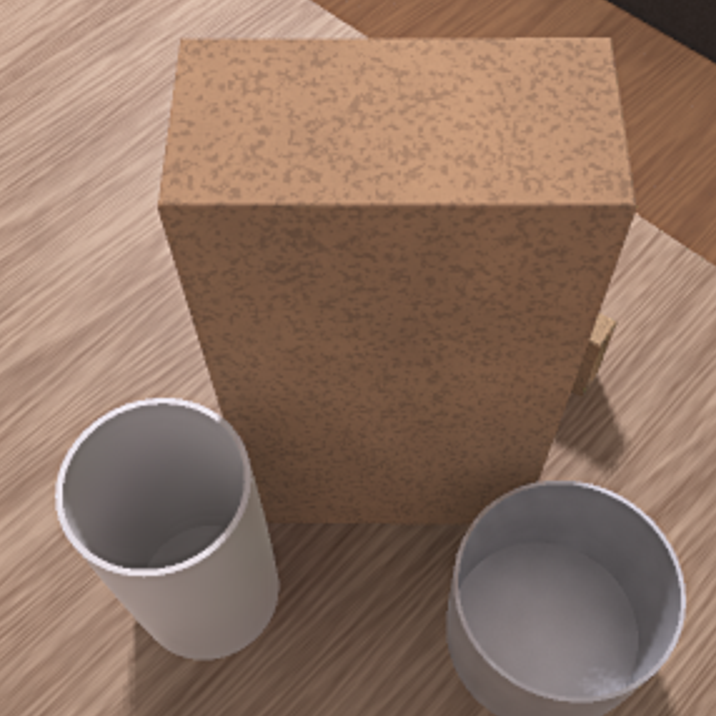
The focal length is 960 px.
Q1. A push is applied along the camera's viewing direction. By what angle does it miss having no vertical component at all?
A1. ~58°

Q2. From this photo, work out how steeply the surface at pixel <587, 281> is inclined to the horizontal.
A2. ~90°

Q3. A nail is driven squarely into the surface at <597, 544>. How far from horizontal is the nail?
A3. ~2°

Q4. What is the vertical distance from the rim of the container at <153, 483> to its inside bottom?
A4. ~4 in

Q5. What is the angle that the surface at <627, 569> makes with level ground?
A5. ~88°

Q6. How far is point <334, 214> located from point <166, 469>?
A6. ~7 in

